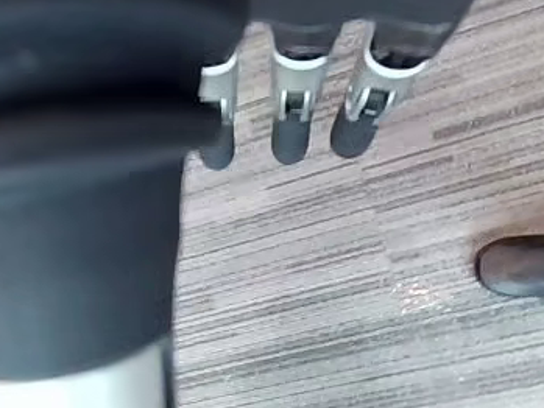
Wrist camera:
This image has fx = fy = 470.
Prompt: Straight-line distance, point (516, 131) to point (541, 251)? I need it in mm.
Response: 144 millimeters

Prompt: How far is point (446, 310) located from point (169, 14)? I need it in mm.
Response: 560 millimeters

Prompt: Which object has the greater depth, point (541, 251) or point (169, 14)?
Response: point (541, 251)

Prompt: please estimate depth for point (321, 55)
I need it in mm.
Response: 121 millimeters

Prompt: Is the separation between point (183, 309) and the camera under 1000 millimeters? Write 1 for yes and 0 for no.
Response: 1

